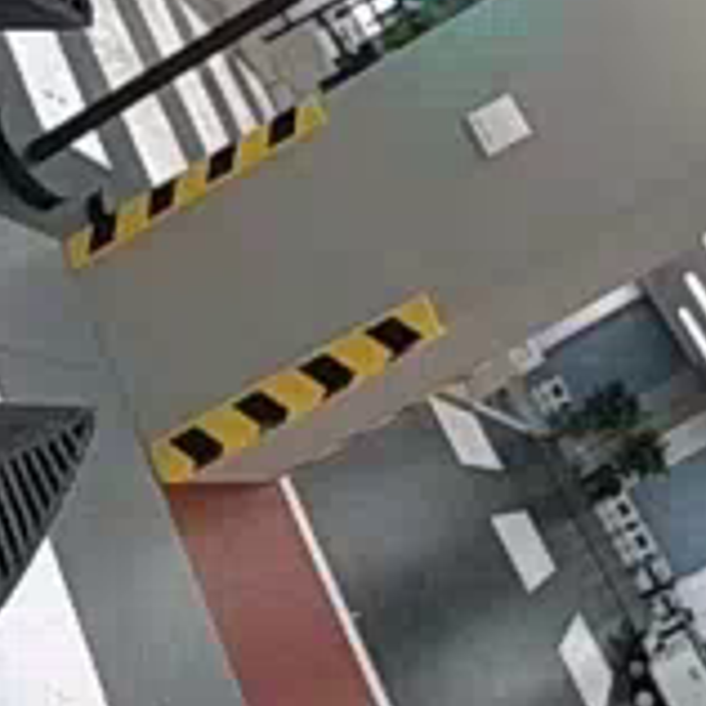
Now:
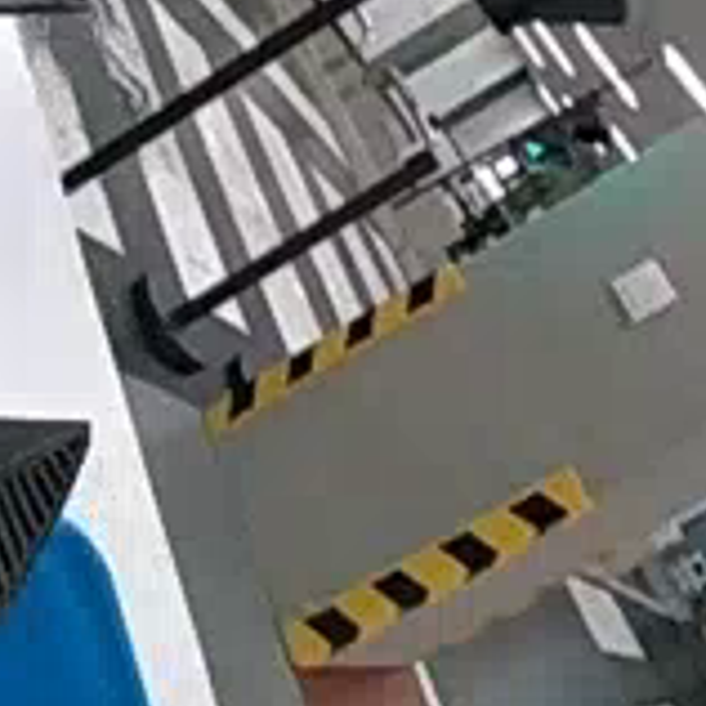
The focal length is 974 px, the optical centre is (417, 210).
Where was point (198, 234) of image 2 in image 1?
[54, 66]
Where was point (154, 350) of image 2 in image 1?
[12, 185]
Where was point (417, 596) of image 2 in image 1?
[278, 415]
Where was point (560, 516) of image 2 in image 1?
[415, 339]
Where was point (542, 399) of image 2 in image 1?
[399, 230]
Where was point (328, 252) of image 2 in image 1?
[194, 84]
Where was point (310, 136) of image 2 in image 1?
out of view
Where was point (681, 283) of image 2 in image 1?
[534, 118]
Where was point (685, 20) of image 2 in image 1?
out of view
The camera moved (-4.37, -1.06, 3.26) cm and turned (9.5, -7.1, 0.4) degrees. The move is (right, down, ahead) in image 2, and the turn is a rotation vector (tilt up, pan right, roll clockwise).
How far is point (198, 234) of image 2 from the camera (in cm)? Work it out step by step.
In image 1: (54, 66)
Lens distortion: small
With the camera's turn undone = (54, 66) rotated by (-9.5, 7.1, -0.4) degrees = (189, 233)
Parallax in x = 189 - 198 = -9 px, too small to triangulate
Depth by eye: about 346.8 cm
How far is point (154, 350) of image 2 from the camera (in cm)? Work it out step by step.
In image 1: (12, 185)
Lens distortion: small
With the camera's turn undone = (12, 185) rotated by (-9.5, 7.1, -0.4) degrees = (145, 348)
Parallax in x = 145 - 154 = -9 px, too small to triangulate
Depth by eye: about 261.4 cm
